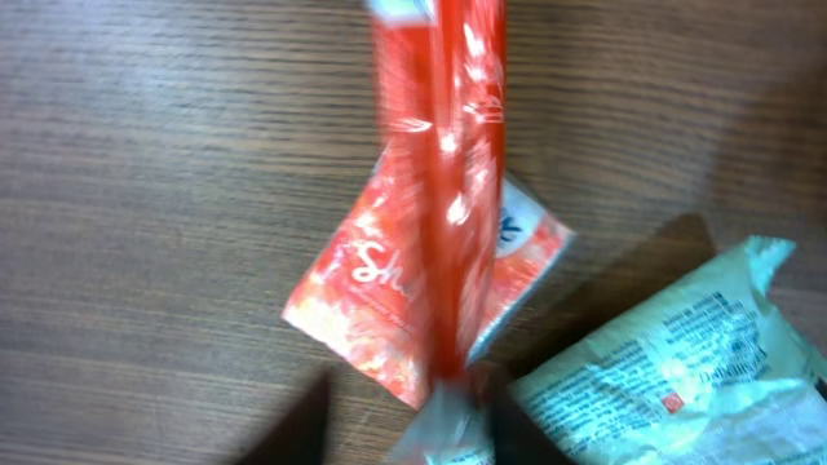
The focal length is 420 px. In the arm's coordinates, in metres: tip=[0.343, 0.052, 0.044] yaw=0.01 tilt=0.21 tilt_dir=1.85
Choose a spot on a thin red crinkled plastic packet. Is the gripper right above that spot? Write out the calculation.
Thin red crinkled plastic packet: at (441, 40)
Going straight down, the gripper lands at: (414, 330)
Error right in the image ≈ 0.007 m
Error up in the image ≈ 0.074 m
Image right, in the arm's axes = (cos(yaw), sin(yaw)) = (cos(0.01), sin(0.01)) = (1.000, 0.010)
Image up, in the arm's axes = (-sin(yaw), cos(yaw)) = (-0.010, 1.000)
Move = error right * image right + error up * image up = 0.007 * (1.000, 0.010) + 0.074 * (-0.010, 1.000) = (0.006, 0.074) m
New position = tip + move = (0.343, 0.052) + (0.006, 0.074) = (0.349, 0.126) m
Length of the move = sqrt(0.006^2 + 0.074^2) = 0.074 m
Lined up (within 0.02 m)? 0.074 >= 0.02, so no
